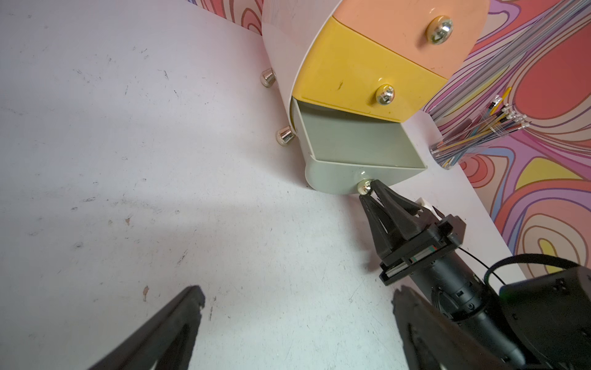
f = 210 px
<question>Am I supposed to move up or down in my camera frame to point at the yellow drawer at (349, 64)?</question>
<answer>up</answer>
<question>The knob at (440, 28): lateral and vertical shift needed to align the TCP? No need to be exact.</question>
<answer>right: 5 inches, then up: 5 inches</answer>
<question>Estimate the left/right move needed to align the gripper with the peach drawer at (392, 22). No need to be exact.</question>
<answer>right: 4 inches</answer>
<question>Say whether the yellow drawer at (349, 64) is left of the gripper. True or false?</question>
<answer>false</answer>
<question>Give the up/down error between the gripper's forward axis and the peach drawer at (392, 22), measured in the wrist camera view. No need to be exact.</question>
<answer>up: 5 inches</answer>
